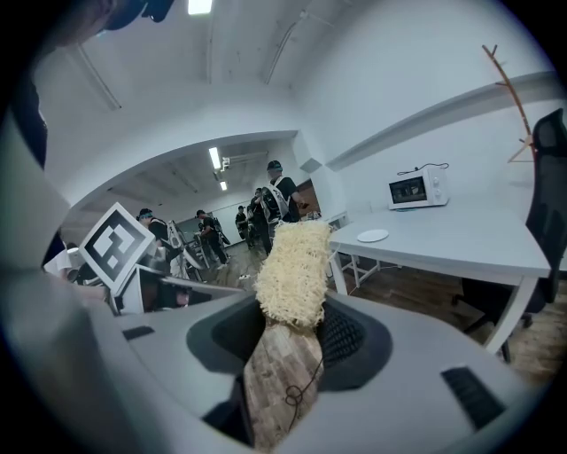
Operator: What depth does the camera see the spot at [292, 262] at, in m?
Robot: It's 0.10 meters away.
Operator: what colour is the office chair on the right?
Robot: Black
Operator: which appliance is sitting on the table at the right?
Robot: A microwave is sitting on the table.
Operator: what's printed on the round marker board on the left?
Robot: It's square, not round, with a black and white pattern
